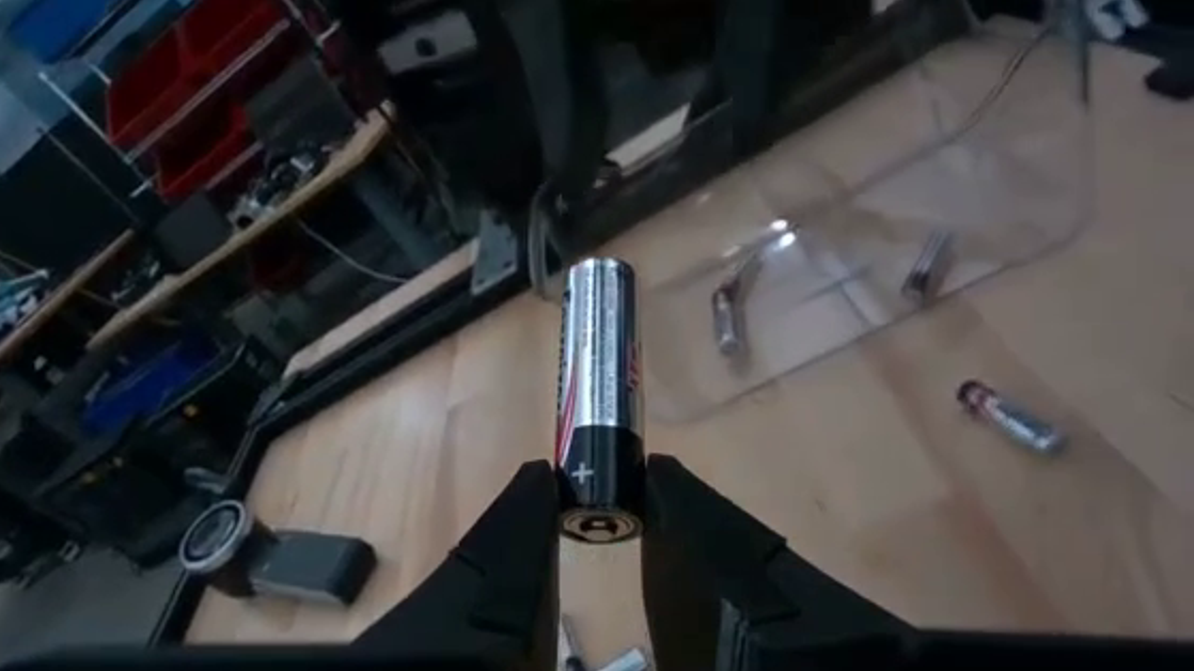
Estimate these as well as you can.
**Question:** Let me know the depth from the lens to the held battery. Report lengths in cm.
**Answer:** 10.7 centimetres

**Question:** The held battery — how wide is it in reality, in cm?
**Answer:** 1.3 centimetres

